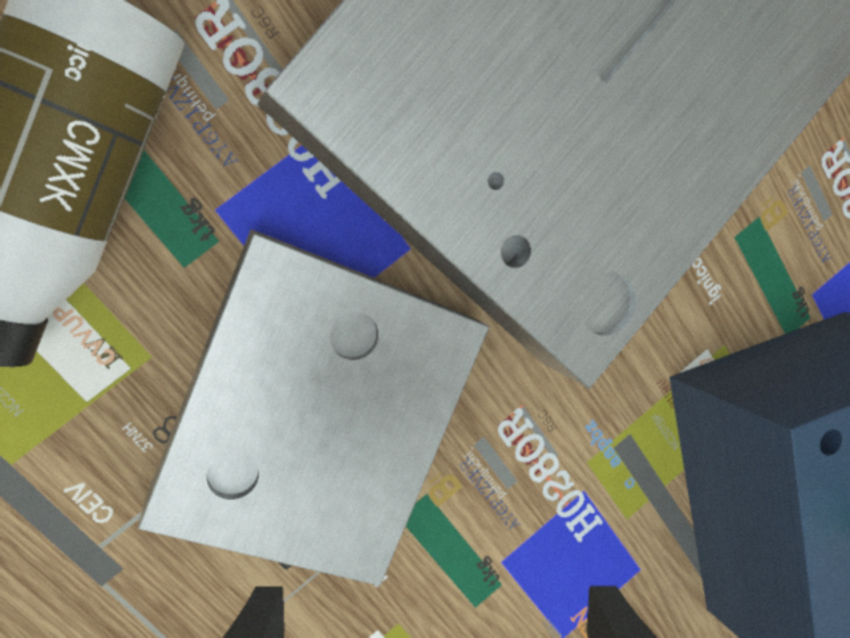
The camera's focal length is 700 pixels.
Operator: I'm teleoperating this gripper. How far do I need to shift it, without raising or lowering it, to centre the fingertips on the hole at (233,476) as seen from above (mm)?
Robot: 41 millimetres.
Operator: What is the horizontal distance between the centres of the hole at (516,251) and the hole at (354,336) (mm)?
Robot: 58 millimetres.
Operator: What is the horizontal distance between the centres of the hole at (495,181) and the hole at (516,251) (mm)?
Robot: 24 millimetres.
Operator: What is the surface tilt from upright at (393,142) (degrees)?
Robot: 90°.
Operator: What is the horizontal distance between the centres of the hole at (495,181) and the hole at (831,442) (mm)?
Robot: 145 millimetres.
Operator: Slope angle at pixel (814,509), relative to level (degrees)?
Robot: 0°.
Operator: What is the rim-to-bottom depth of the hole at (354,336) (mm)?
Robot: 4 millimetres.
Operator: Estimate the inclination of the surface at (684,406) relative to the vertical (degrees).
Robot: 0°.
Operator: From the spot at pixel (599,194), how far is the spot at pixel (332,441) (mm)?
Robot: 123 millimetres.
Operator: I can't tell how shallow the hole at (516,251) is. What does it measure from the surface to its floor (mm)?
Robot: 12 millimetres.
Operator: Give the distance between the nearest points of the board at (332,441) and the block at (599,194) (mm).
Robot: 5 millimetres.
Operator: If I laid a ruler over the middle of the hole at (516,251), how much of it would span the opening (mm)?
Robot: 11 millimetres.
